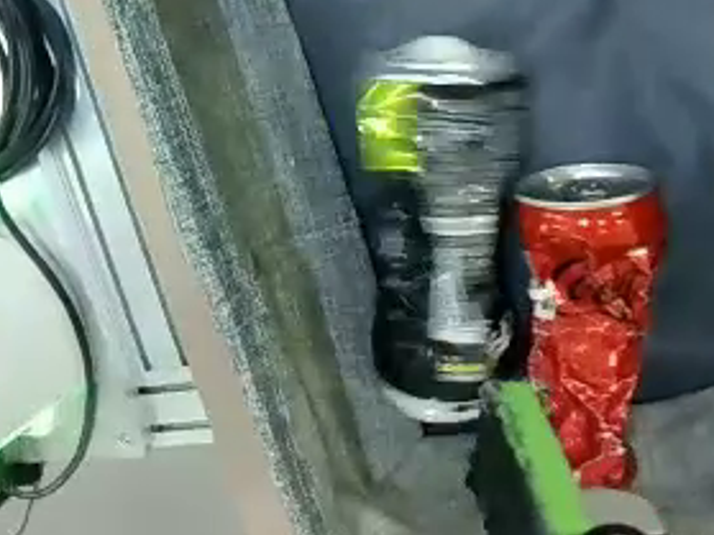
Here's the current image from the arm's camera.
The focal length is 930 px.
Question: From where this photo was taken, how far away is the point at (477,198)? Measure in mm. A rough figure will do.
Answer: 335 mm

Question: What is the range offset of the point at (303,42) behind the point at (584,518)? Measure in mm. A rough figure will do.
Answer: 241 mm

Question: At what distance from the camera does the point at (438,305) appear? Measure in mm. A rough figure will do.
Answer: 349 mm

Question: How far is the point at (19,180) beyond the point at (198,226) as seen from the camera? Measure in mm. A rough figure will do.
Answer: 275 mm

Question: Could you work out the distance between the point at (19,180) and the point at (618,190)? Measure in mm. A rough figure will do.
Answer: 422 mm

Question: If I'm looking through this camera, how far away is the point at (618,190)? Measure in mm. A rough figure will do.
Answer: 309 mm

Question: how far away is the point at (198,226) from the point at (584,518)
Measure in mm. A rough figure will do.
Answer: 221 mm

